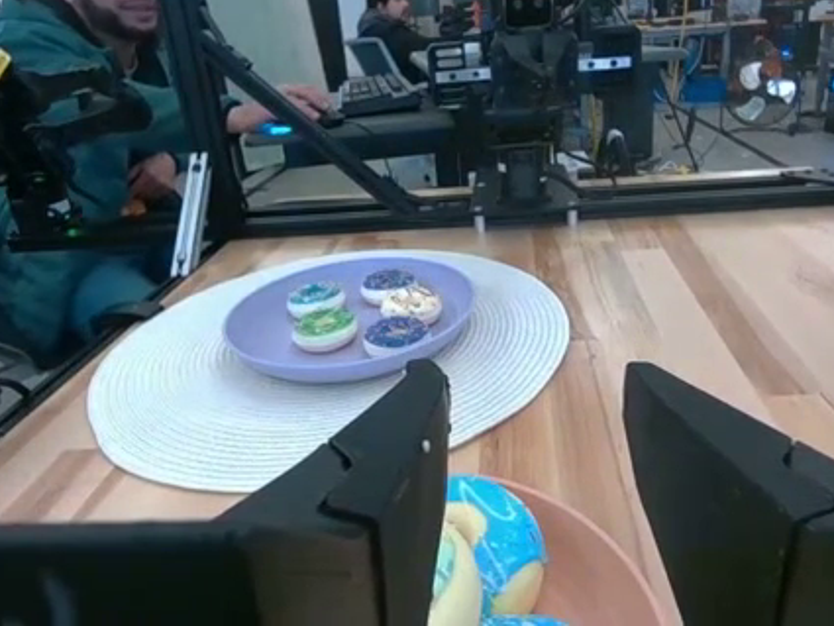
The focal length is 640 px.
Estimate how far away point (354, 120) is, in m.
1.102
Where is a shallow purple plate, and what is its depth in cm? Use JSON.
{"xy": [260, 320], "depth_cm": 51.1}
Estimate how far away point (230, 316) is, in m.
0.493
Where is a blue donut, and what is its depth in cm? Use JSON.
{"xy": [507, 546], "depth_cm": 25.5}
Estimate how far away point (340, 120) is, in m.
1.080
